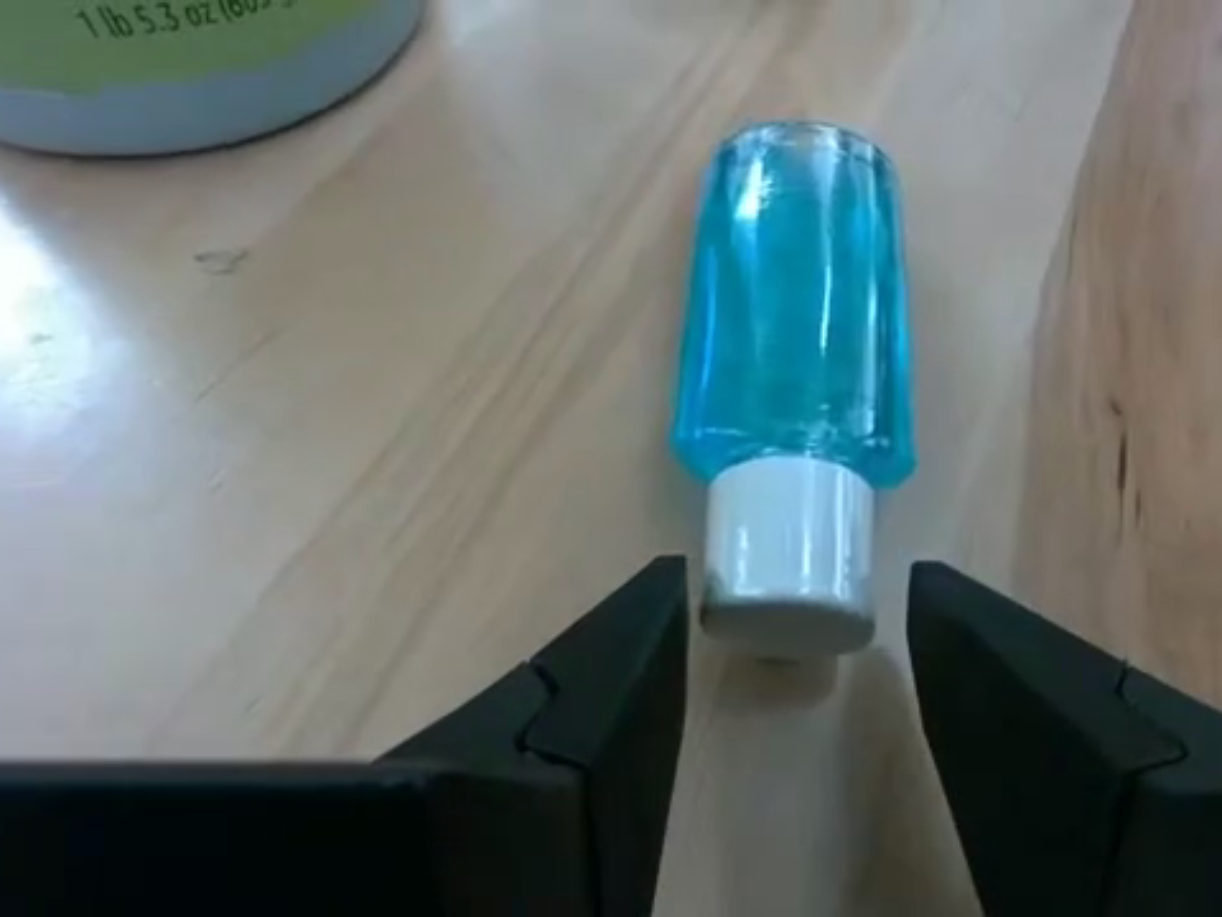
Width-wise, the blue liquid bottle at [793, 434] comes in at 3 centimeters.
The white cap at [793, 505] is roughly 2 centimeters across.
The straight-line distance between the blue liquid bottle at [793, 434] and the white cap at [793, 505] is 1 centimeter.
